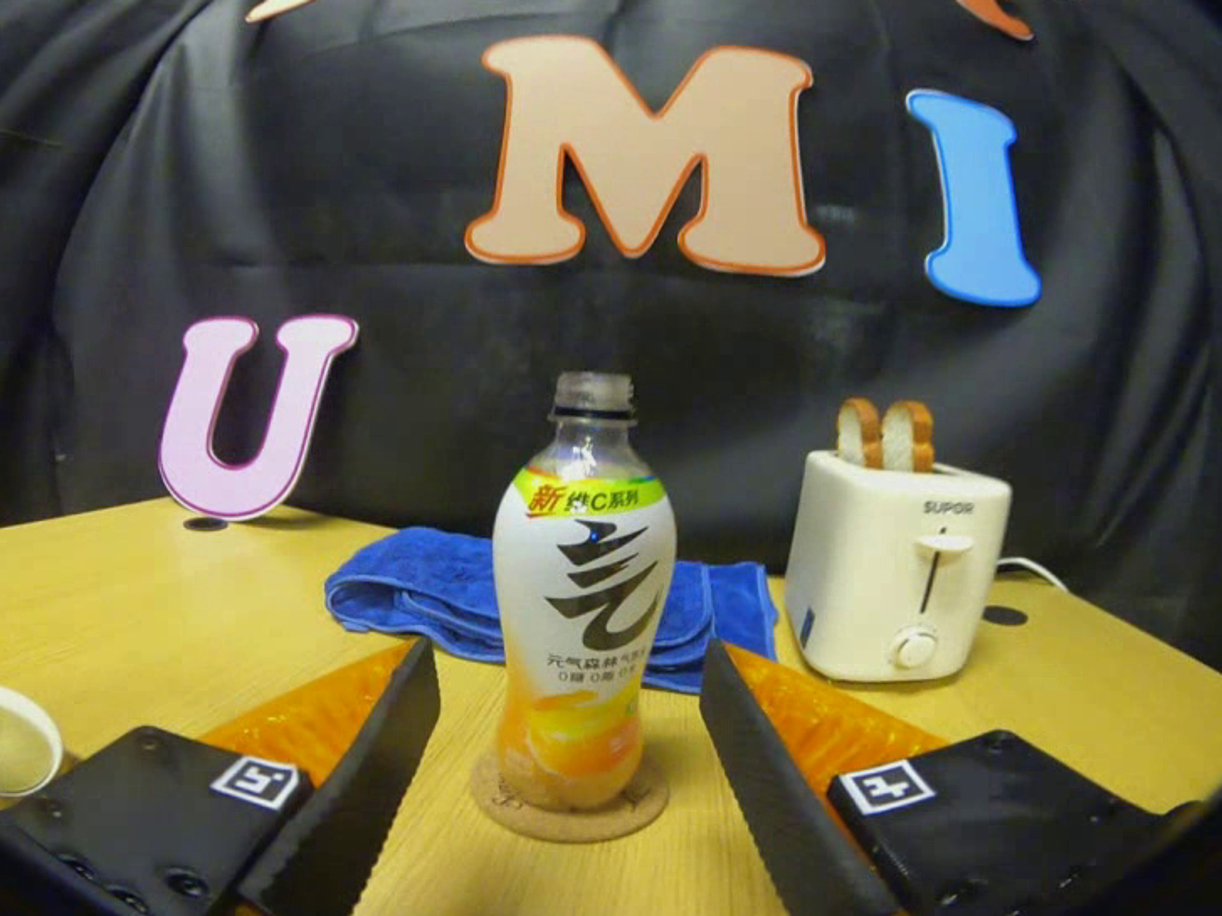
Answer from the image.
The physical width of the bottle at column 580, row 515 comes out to 5 cm.
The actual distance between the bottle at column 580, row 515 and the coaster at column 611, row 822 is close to 18 cm.
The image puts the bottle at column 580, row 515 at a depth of 15 cm.
